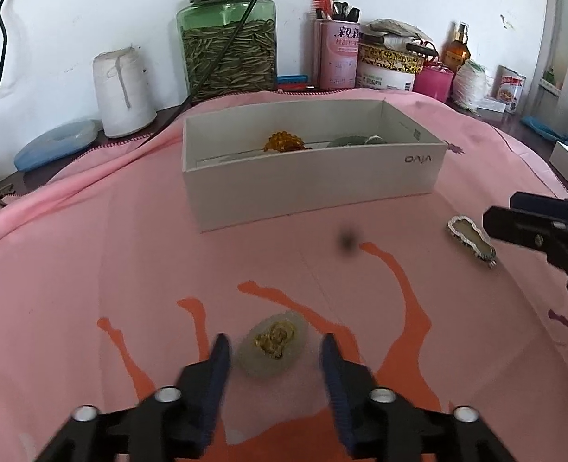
Input: How much distance separates the camera from the surface at x=402, y=130?
1: 9 inches
2: 4 inches
3: 3 inches
4: 6 inches
Output: 1
Input: How far does the surface at x=37, y=276 lie from the point of view of this shot?
1: 1 inch
2: 3 inches
3: 6 inches
4: 2 inches
Output: 3
Input: what is distance of the surface at x=247, y=318 to the camera
1: 13 inches
2: 5 inches
3: 8 inches
Output: 2
Input: I'd like the distance from the camera to the surface at x=503, y=282.
1: 18 inches
2: 6 inches
3: 10 inches
4: 3 inches
Output: 2
Input: Is the surface at x=354, y=412 or is the surface at x=123, y=49 the farther one from the camera?
1: the surface at x=354, y=412
2: the surface at x=123, y=49
Output: 2
Input: What's the depth to the surface at x=490, y=250?
1: 6 inches
2: 12 inches
Output: 1
